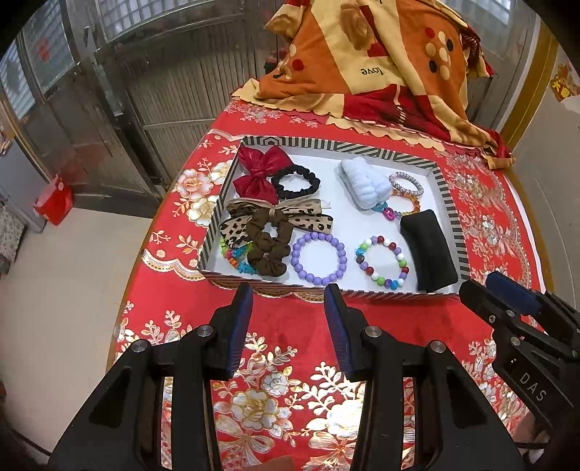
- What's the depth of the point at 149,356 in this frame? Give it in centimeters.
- Roughly 6.2 centimeters
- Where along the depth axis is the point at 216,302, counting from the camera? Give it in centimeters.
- Roughly 24.2 centimeters
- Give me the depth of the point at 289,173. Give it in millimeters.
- Roughly 318 millimeters
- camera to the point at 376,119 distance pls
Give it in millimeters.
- Roughly 409 millimeters
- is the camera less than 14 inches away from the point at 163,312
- Yes
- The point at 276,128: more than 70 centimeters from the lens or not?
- No
